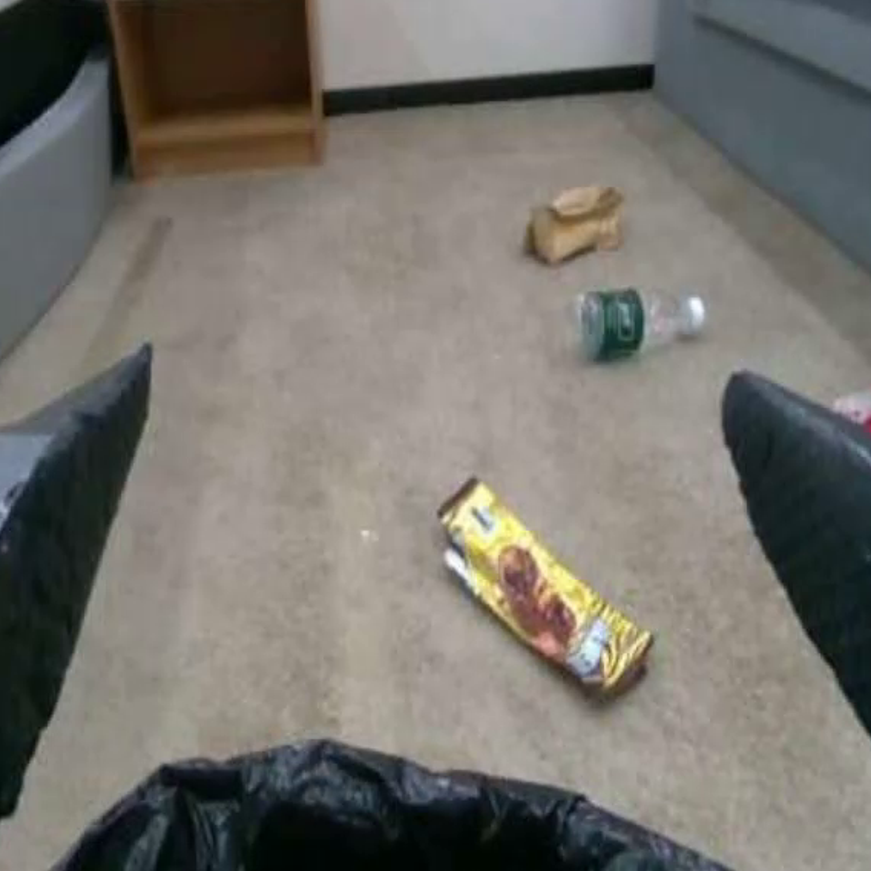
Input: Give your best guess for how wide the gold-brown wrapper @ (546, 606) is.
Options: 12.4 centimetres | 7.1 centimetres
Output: 7.1 centimetres
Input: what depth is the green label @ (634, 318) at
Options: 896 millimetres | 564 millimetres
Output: 896 millimetres
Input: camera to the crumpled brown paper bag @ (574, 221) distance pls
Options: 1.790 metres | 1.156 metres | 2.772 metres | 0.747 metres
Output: 1.156 metres
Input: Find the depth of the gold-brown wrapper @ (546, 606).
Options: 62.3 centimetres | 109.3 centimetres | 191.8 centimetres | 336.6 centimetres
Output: 62.3 centimetres
